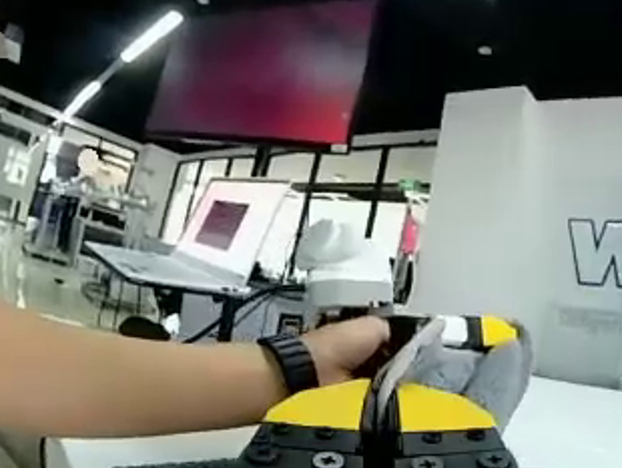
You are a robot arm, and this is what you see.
i need the depth for point x=614, y=191
A rough figure will do. Tell me briefly. Looks like 8 feet.
Under 4.7 feet from the camera, point x=556, y=89? Write 1 for yes and 0 for no. 0
Could you estimate how much farther point x=179, y=248 is from the camera than point x=466, y=436? A rough figure will do. Tell me briefly. My estimate is 3 feet.
Can you tell if point x=550, y=185 is closer to the camera than point x=223, y=59? Write 1 for yes and 0 for no. 0
Estimate the distance between the camera and point x=462, y=238. A rough figure will do. Tell me briefly. 9 feet, roughly.
I need the actual distance from point x=556, y=89 to point x=223, y=59, not the on-screen one. A rough figure will do. Tell me briefly. Estimated: 9 feet.
